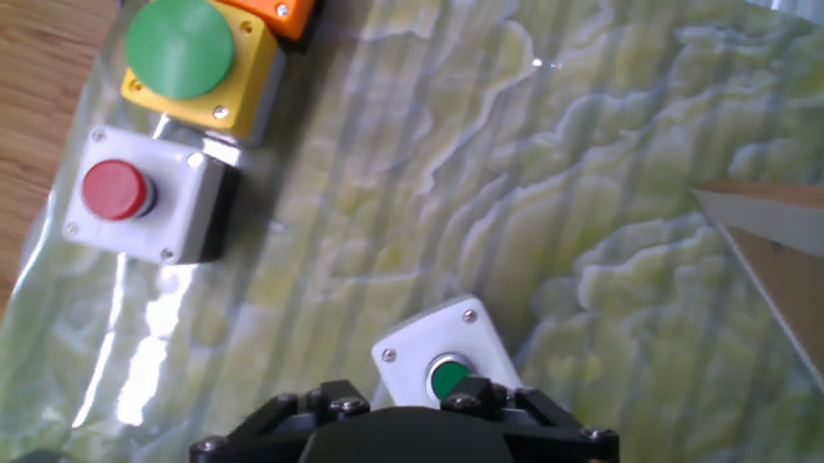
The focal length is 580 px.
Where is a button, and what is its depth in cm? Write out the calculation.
Position in the image: (119, 192)
Edges: (117, 160), (117, 220)
Span in pixels = 220 - 160 = 60 px
Real span ≈ 3.3 cm
Distance from the camera = focal length × real span / span in pixels = 580 × 3.3 / 60 = 31.9 cm
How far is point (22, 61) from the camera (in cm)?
126.1
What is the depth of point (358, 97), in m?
0.412
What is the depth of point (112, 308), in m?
0.407
